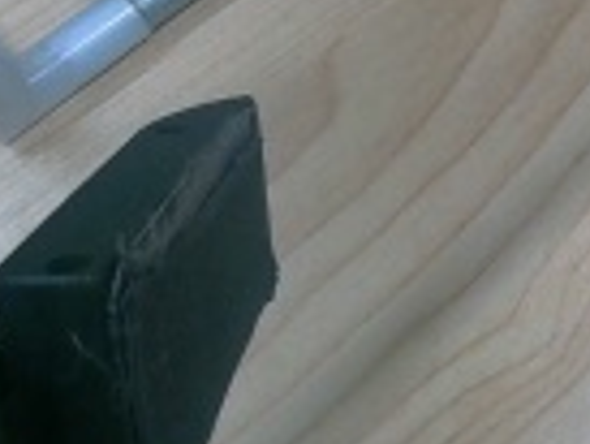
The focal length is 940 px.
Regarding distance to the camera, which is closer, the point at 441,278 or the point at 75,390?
the point at 75,390

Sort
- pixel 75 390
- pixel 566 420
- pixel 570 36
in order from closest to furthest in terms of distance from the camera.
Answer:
1. pixel 75 390
2. pixel 566 420
3. pixel 570 36

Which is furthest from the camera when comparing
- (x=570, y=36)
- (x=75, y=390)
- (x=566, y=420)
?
(x=570, y=36)

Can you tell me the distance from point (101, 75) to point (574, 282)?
0.103 metres

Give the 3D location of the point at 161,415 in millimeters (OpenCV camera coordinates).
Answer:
(-11, 17, 87)

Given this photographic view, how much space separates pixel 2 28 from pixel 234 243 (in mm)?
120

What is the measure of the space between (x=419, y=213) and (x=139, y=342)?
0.110 metres

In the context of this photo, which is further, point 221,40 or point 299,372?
point 221,40

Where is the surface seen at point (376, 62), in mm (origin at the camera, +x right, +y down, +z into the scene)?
(17, -33, 195)

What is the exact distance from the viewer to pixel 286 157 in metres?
0.191

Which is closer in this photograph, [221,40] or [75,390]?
[75,390]

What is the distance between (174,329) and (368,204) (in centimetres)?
10.2

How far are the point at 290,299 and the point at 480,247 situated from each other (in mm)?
38

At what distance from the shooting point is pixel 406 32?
197 mm

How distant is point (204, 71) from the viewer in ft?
0.650

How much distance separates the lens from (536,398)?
173mm

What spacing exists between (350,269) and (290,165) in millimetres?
24

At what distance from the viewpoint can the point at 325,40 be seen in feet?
0.649

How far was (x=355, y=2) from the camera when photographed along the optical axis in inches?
7.86

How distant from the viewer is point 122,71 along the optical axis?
0.200 meters

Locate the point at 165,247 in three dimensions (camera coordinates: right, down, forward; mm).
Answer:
(-11, 2, 87)

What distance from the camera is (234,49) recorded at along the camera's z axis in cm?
19.9

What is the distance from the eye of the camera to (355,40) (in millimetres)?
197
